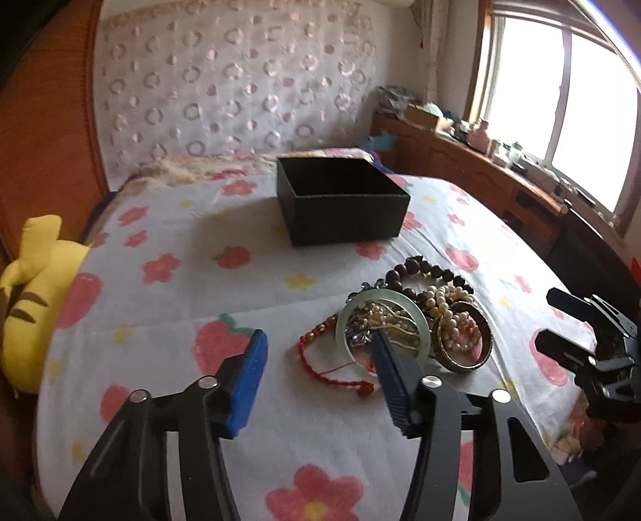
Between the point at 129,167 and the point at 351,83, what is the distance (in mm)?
2006

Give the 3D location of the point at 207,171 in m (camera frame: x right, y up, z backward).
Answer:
(-0.549, 0.495, -1.044)

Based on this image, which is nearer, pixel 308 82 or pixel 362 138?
pixel 308 82

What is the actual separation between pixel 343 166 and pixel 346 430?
310 millimetres

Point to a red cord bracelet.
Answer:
(316, 373)

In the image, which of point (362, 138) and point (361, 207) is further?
point (362, 138)

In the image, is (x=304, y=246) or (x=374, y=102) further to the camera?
(x=374, y=102)

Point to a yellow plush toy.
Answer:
[28, 289]

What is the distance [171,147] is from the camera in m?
1.54

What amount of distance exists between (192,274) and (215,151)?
6.458 feet

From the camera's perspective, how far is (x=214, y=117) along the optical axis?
5.011 ft

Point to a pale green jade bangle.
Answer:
(345,317)

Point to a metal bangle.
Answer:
(469, 361)

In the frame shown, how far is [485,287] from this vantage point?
0.23 metres

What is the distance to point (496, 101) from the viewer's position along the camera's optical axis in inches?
48.11

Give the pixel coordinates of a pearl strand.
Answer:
(445, 309)

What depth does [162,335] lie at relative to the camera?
15.8 cm

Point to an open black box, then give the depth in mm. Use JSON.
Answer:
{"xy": [341, 217], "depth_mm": 235}

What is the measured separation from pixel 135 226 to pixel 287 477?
0.33m

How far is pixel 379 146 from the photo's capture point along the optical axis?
1.73 metres

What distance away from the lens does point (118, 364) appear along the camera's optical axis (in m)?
0.13

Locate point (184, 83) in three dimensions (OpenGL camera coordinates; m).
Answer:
(-1.020, 1.426, -1.227)

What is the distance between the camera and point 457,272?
0.815 ft
